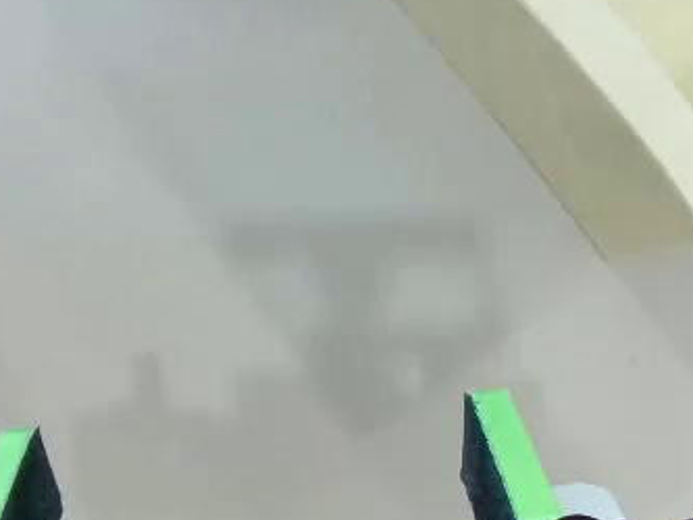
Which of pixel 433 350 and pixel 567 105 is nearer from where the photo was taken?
pixel 567 105

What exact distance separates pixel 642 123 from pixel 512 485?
0.312 ft

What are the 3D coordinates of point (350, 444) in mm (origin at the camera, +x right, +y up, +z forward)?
(2, -62, 249)

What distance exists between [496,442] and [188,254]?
0.15 meters

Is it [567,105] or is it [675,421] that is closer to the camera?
[567,105]

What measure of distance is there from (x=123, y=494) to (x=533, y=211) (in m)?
0.17

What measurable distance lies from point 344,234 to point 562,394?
93mm

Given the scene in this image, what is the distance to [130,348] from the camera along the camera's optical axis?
252 mm

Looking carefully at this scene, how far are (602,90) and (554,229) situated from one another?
3.51 inches

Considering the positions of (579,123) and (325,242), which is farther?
(325,242)

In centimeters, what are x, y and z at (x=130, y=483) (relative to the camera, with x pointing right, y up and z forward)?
(-7.4, -7.9, 24.9)

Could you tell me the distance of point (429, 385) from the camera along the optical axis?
25.0 centimetres

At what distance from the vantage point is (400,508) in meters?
0.25

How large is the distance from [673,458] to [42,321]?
22.9cm

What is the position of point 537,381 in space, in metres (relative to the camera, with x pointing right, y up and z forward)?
(0.065, -0.041, 0.249)

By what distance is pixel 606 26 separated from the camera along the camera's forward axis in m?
0.17

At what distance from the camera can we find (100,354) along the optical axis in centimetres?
25.2

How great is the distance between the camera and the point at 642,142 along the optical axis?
0.17 meters

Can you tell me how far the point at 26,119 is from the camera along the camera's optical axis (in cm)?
25.6

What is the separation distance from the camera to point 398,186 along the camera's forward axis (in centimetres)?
25.3

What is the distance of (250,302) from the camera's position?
0.25m
